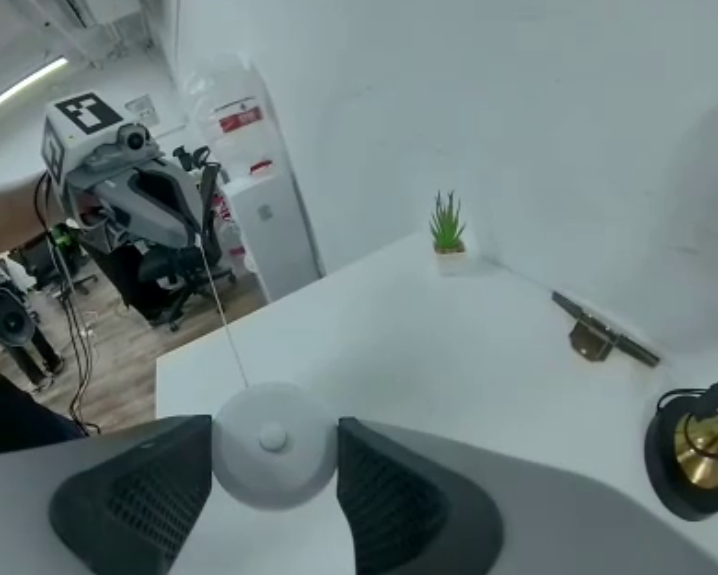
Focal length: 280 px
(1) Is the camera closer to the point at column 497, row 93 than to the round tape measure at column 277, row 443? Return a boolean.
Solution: false
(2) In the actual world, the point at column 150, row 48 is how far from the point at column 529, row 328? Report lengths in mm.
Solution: 6044
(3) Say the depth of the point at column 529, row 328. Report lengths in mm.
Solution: 379
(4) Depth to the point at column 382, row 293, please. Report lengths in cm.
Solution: 48.6
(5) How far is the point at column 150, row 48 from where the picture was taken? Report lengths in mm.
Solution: 2950
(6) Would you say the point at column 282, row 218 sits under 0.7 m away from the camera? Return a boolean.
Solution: false
